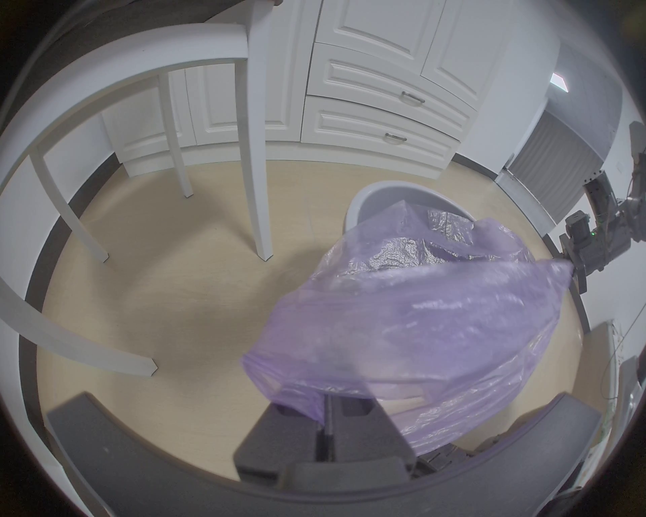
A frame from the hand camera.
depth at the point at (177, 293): 0.296 m
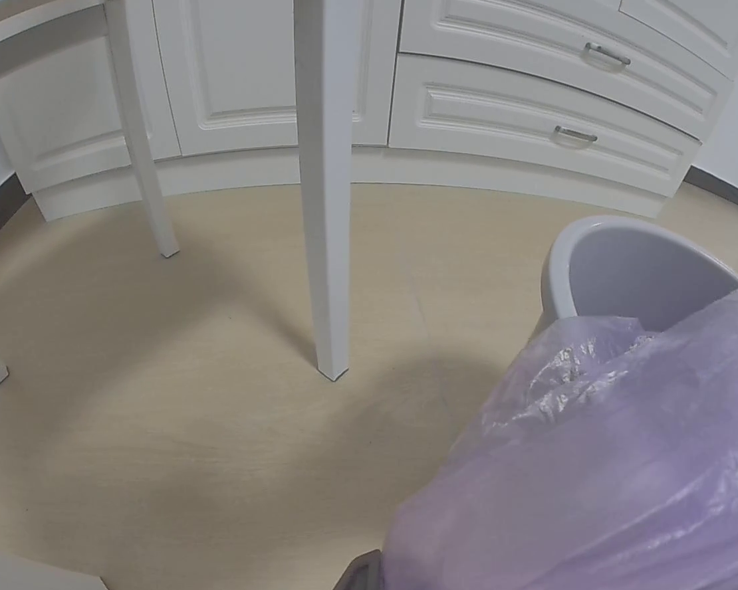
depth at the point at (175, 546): 0.226 m
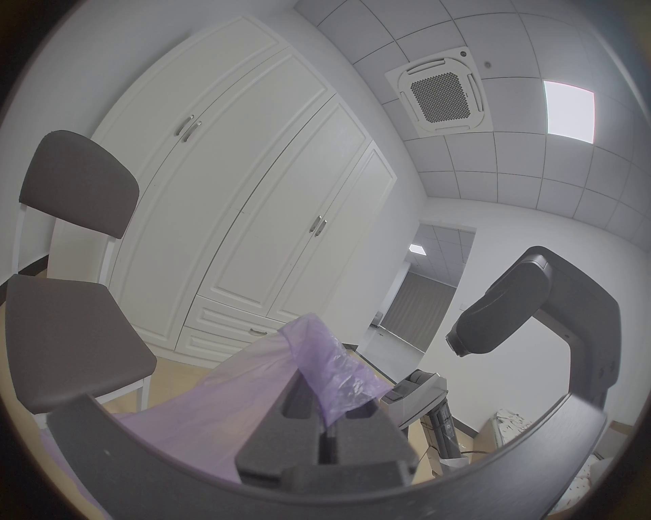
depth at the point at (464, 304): 1.789 m
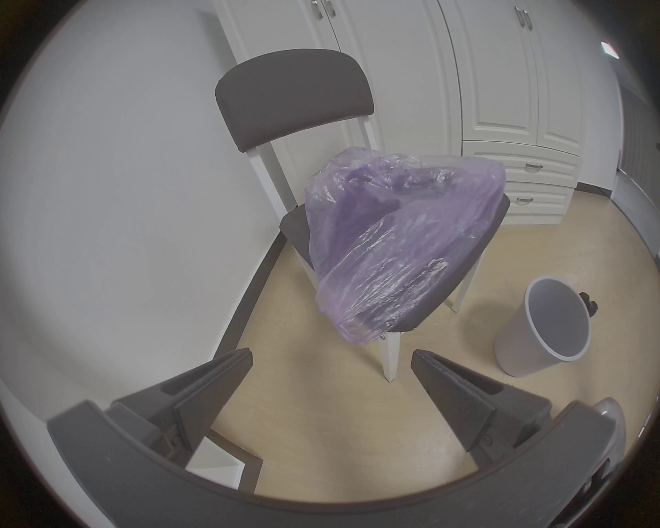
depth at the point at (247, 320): 0.776 m
